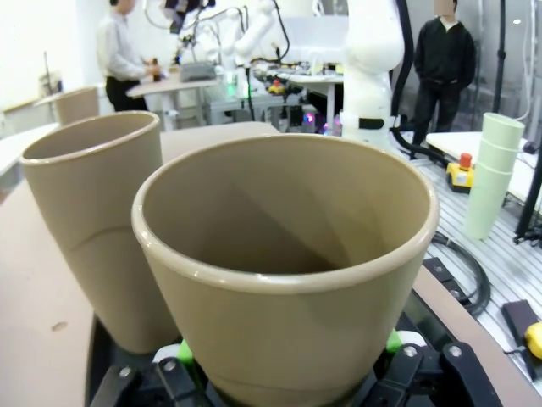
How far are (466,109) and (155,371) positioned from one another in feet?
10.611

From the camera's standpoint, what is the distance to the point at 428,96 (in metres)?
2.298

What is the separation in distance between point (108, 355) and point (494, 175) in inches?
24.90

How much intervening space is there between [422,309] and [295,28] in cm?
220.4

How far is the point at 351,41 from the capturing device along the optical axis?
0.533 metres

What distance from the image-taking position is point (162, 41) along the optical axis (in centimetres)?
353.4

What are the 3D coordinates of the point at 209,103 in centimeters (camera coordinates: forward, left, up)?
(198.6, 40.5, 70.6)

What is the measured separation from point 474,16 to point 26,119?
4.988m

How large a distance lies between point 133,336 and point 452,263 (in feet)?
1.729

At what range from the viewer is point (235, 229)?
121 mm

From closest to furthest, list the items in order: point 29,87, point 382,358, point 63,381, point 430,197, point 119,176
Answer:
point 430,197 → point 382,358 → point 119,176 → point 63,381 → point 29,87

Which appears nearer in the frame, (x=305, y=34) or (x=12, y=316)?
(x=12, y=316)

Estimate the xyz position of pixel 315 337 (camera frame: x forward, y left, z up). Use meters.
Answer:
(0.068, -0.011, -0.031)

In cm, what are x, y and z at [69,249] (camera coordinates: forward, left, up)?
(14.1, 10.8, -2.2)

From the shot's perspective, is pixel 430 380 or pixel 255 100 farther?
pixel 255 100

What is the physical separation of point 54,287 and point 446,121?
2.746 metres

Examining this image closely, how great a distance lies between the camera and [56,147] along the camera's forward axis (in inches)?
6.33

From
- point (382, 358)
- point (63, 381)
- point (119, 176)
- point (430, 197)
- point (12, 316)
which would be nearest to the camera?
point (430, 197)

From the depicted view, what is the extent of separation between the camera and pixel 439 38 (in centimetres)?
199.4

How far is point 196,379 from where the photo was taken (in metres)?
0.098

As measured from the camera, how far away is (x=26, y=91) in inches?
120.37

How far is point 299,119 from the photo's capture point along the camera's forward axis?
6.953 feet
